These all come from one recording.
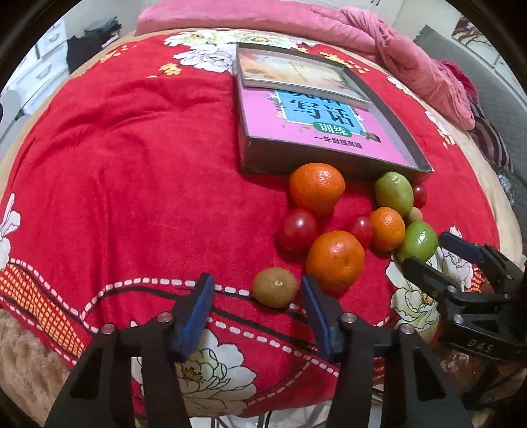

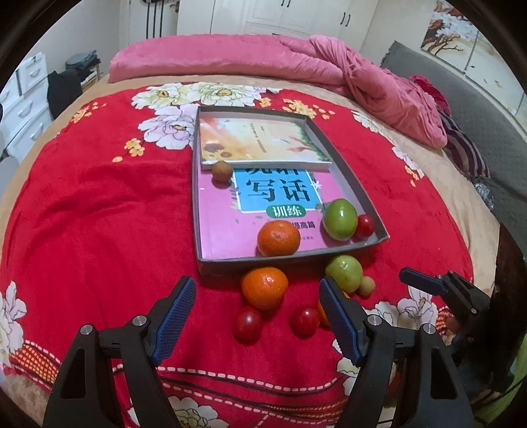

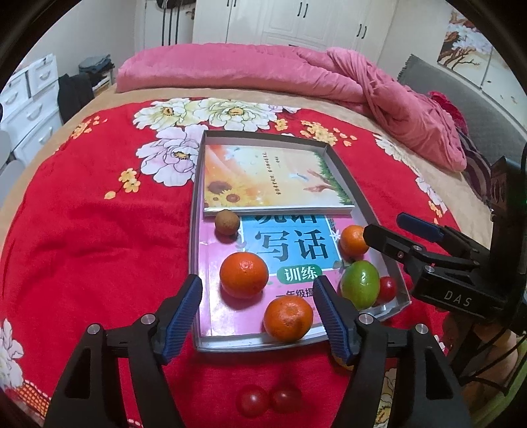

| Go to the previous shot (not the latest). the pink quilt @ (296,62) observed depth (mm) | 562 |
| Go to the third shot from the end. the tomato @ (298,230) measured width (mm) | 25 |
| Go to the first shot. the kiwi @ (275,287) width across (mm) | 28 |
